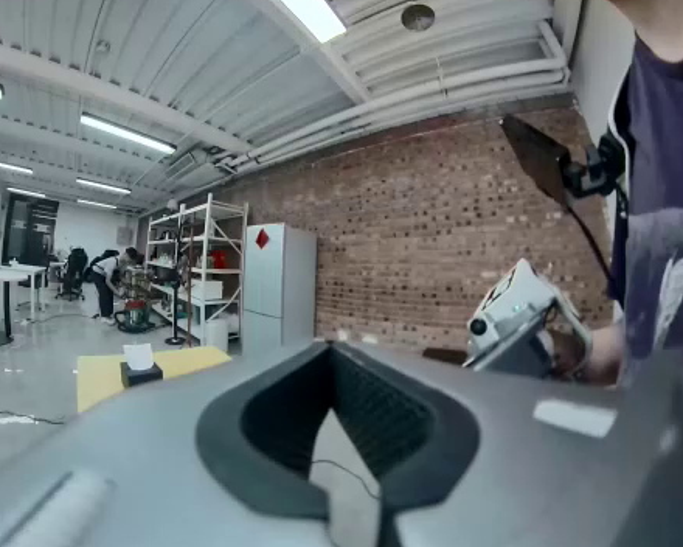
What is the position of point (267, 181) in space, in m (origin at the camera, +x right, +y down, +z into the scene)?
(-1.029, -1.268, 2.968)

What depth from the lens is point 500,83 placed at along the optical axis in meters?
1.27

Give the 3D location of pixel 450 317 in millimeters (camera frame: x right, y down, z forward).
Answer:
(890, 381, 1869)

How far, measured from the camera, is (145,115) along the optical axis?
1706 mm

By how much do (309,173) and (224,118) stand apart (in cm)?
132.5

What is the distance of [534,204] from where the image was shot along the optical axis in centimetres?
147.9

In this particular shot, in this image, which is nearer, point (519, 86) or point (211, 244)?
point (519, 86)

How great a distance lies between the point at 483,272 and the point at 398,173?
3.778 ft

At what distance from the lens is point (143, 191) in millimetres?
4644

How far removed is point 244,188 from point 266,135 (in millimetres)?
900

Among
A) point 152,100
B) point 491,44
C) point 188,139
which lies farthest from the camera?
point 188,139

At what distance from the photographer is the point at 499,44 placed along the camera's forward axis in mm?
1154

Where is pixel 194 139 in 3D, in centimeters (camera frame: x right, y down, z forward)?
(-216.2, -189.8, 266.3)

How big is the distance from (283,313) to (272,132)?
239.6cm

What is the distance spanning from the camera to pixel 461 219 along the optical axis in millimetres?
1786

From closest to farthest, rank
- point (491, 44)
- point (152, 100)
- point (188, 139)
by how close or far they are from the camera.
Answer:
point (491, 44) → point (152, 100) → point (188, 139)

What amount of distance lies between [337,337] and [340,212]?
4.273 feet

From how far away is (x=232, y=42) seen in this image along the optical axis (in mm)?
1190

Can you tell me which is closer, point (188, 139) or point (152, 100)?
point (152, 100)

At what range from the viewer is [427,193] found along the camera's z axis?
6.280 feet

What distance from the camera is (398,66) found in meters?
1.56

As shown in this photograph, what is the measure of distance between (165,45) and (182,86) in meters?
0.56

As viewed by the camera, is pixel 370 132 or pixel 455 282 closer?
pixel 455 282
